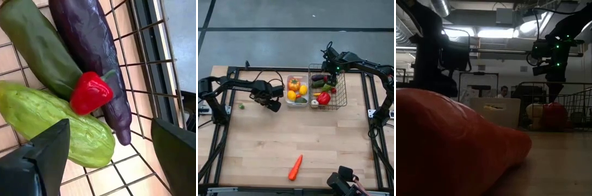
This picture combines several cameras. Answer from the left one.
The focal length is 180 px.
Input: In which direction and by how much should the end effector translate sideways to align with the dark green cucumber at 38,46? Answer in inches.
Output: 2.2 inches to the left or so.
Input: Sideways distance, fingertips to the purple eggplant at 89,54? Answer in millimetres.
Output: Estimate: 12 millimetres to the left.
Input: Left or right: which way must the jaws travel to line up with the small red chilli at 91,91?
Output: Left, judging by the image.
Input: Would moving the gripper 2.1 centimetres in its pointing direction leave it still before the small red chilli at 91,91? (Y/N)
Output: Y.
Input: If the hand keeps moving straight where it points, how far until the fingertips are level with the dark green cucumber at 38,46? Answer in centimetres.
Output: Close to 5.9 centimetres.
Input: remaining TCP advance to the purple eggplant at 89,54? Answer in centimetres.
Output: 6.4 centimetres more.
